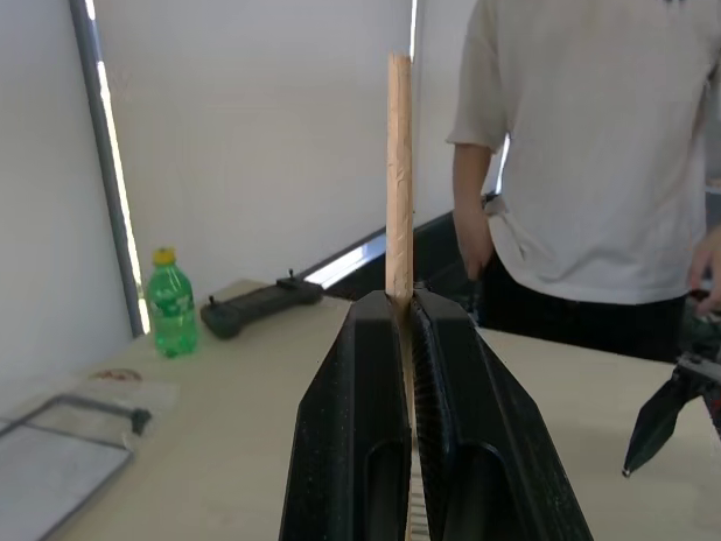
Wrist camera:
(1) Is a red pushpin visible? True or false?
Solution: false
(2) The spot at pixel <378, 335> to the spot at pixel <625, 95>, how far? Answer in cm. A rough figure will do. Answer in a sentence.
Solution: The distance is about 79 centimetres.
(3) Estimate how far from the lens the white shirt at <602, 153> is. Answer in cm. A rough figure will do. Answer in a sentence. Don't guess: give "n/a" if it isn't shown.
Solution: I'd estimate 73 centimetres.
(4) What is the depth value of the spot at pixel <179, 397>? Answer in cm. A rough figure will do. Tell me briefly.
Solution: Looks like 58 centimetres.
